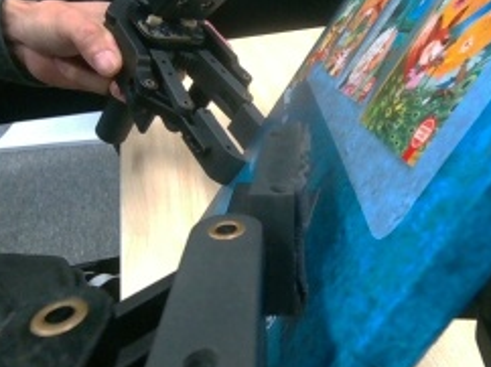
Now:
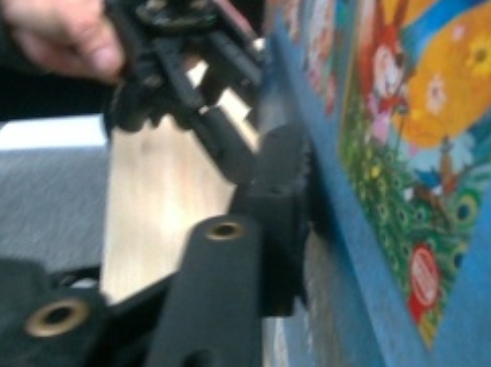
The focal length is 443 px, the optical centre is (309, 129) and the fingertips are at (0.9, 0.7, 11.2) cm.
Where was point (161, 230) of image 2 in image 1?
[170, 224]
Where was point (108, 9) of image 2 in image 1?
[109, 21]
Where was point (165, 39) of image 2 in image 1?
[160, 50]
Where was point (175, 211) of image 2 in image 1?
[181, 206]
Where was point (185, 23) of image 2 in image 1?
[178, 39]
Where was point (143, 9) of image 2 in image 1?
[142, 23]
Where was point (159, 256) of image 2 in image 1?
[169, 248]
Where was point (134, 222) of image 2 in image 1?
[146, 218]
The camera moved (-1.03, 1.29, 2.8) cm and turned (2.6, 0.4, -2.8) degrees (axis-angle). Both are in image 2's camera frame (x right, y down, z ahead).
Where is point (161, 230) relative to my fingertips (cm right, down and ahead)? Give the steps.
In image 1: (170, 224)
Lens distortion: small
Without the rotation = (170, 224) rotated by (-2.6, -0.4, 2.8) degrees = (160, 238)
Disparity in y = 238 - 230 = 8 px, too small to triangulate
Depth ≈ 26.0 cm
Right of the camera = (x - centre x) · depth / focal length = (161 - 309) · 26.0 / 443 = -8.7 cm
Down from the camera = (y - centre y) · depth / focal length = (230 - 129) · 26.0 / 443 = 5.9 cm
From the fingertips = (right, down, depth) - fingertips = (-8.7, 5.9, 26.0) - (0.9, 0.7, 11.2) = (-9.6, 5.2, 14.8) cm
Between the fingers? no
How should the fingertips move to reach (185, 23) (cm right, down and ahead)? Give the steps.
In image 1: (178, 39)
Lens distortion: small
Without the rotation = (178, 39) rotated by (-2.6, -0.4, 2.8) degrees = (180, 53)
Disparity in y = 53 - 23 = 30 px
Pixels from centre = 53 - 129 = -76 px
Depth = (focal length · move down - pixels from centre · move ahead) / disparity = (443 · 1.29 - (-76) · 2.8) / 30 = (571.47 - (-212.8)) / 30 = 784.27 / 30 = 26.1 cm
Right of the camera = (x - centre x) · depth / focal length = (185 - 309) · 26.1 / 443 = -7.3 cm
Down from the camera = (y - centre y) · depth / focal length = (23 - 129) · 26.1 / 443 = -6.2 cm
From the fingertips = (right, down, depth) - fingertips = (-7.3, -6.2, 26.1) - (0.9, 0.7, 11.2) = (-8.2, -6.9, 14.9) cm
Between the fingers? no
